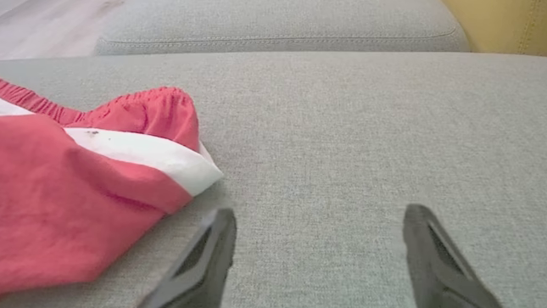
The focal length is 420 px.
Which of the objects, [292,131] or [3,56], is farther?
[3,56]

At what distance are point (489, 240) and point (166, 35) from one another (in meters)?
0.516

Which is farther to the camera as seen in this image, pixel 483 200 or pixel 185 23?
pixel 185 23

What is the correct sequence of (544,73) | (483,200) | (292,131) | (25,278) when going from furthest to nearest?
(544,73) → (292,131) → (483,200) → (25,278)

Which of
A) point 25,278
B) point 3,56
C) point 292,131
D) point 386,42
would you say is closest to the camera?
point 25,278

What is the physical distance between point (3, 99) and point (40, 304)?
0.417ft

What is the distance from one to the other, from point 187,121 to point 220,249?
5.83 inches

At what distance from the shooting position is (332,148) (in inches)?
10.25

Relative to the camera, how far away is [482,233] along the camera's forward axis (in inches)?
7.83

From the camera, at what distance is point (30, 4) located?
2069 millimetres

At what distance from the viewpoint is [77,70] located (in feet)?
1.286

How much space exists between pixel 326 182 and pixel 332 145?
3.7cm

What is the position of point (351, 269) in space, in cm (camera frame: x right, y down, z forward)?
(3.6, 5.3, 18.6)

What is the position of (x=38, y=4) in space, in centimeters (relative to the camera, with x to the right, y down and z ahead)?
(-107.5, -68.3, 206.4)

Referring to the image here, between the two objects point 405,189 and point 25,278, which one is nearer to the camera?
point 25,278

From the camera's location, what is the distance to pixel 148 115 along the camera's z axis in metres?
0.235

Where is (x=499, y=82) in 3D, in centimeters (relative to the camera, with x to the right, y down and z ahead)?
(19.4, -6.2, 34.8)

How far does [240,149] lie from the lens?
263 mm

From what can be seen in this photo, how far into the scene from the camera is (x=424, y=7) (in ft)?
2.062

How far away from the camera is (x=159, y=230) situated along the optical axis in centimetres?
21.1

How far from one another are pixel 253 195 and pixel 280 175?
0.022 m

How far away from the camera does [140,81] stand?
1.166 ft

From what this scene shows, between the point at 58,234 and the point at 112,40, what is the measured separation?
1.597 feet
